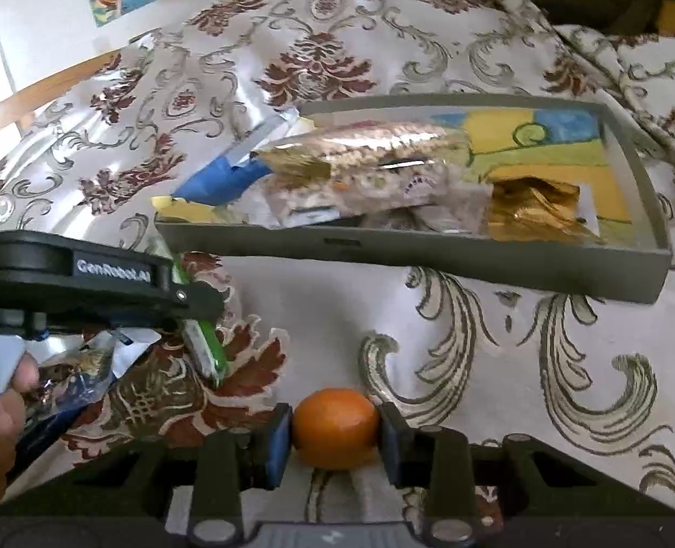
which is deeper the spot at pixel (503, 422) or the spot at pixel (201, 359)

The spot at pixel (201, 359).

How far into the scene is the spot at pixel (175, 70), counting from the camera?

21.7 in.

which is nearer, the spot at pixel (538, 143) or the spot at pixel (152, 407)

The spot at pixel (152, 407).

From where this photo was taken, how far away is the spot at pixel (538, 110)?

14.1 in.

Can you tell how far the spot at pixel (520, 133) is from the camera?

13.7 in.

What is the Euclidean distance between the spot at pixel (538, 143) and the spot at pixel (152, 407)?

14.6 in.

